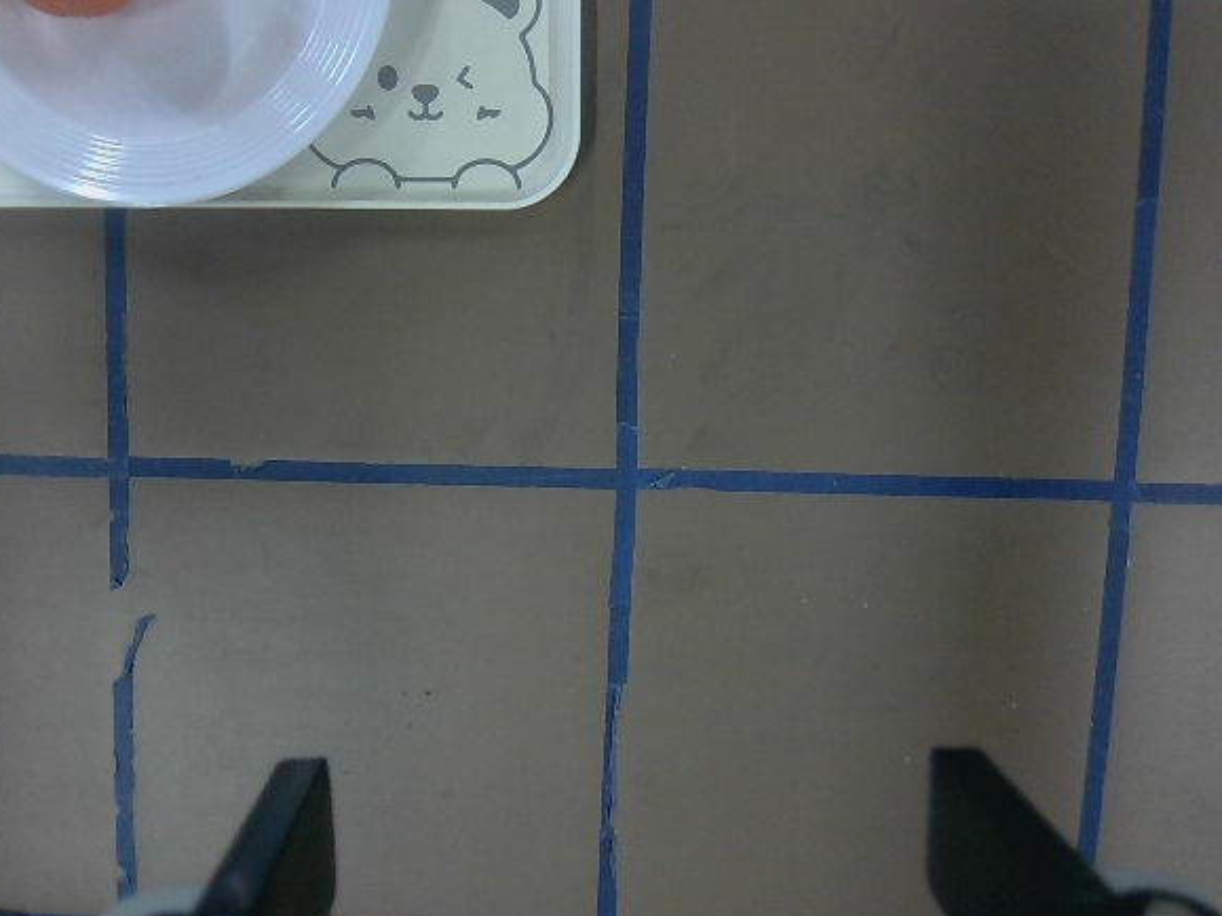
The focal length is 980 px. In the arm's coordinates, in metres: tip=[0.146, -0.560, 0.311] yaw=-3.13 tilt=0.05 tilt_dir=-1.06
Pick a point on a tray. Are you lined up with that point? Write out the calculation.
Tray: pixel (459, 117)
Where the gripper would land: (595, 511)
Error right in the picture ≈ -0.060 m
Error up in the picture ≈ 0.186 m
Picture right, in the arm's axes = (cos(yaw), sin(yaw)) = (cos(-3.13), sin(-3.13)) = (-1.000, -0.012)
Picture up, in the arm's axes = (-sin(yaw), cos(yaw)) = (0.012, -1.000)
Move = error right · picture right + error up · picture up = -0.060 · (-1.000, -0.012) + 0.186 · (0.012, -1.000) = (0.062, -0.185) m
Target = tip + move = (0.146, -0.560) + (0.062, -0.185) = (0.208, -0.745) m
Length of the move = √(0.062² + (-0.185)²) = 0.195 m
Lined up (within 0.02 m)? 0.195 ≥ 0.02, so no
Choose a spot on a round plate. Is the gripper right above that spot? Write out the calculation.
Round plate: pixel (174, 100)
Where the gripper would land: (595, 511)
Error right in the picture ≈ -0.192 m
Error up in the picture ≈ 0.196 m
Picture right, in the arm's axes = (cos(yaw), sin(yaw)) = (cos(-3.13), sin(-3.13)) = (-1.000, -0.012)
Picture up, in the arm's axes = (-sin(yaw), cos(yaw)) = (0.012, -1.000)
Move = error right · picture right + error up · picture up = -0.192 · (-1.000, -0.012) + 0.196 · (0.012, -1.000) = (0.194, -0.194) m
Target = tip + move = (0.146, -0.560) + (0.194, -0.194) = (0.340, -0.754) m
Length of the move = √(0.194² + (-0.194)²) = 0.274 m
Lined up (within 0.02 m)? 0.274 ≥ 0.02, so no
